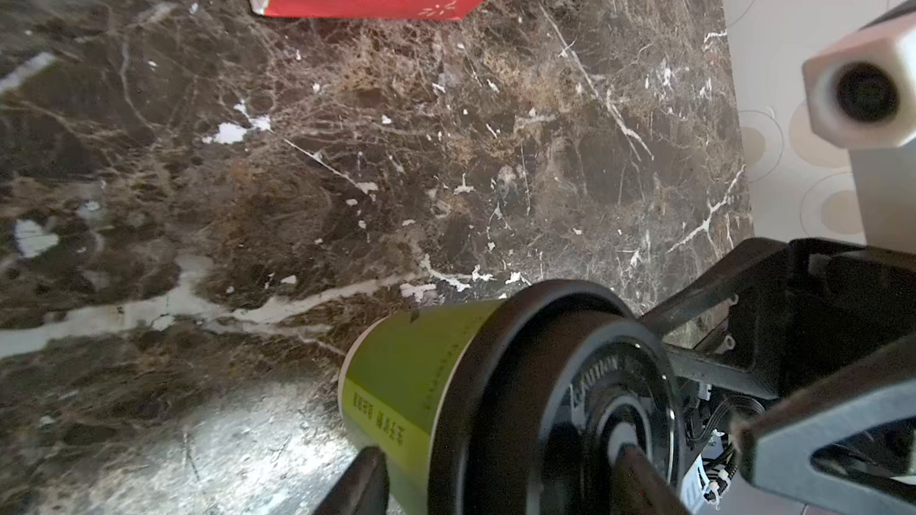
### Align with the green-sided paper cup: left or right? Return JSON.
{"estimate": "left"}

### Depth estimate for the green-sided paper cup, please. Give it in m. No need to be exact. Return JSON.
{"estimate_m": 0.12}

